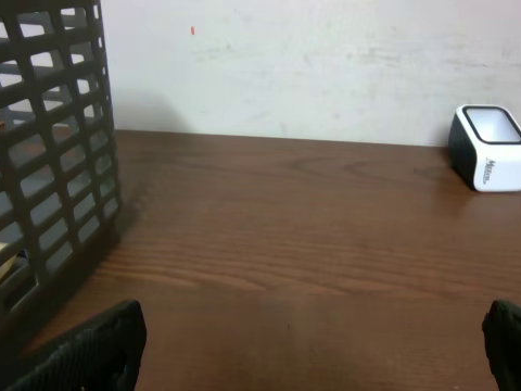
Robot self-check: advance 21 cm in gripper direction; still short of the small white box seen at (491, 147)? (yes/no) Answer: yes
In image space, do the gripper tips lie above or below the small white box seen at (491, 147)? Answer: below
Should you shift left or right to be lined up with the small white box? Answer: right
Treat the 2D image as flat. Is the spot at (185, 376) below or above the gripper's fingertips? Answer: below
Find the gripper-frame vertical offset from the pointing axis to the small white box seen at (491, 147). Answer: down: 7.4 cm
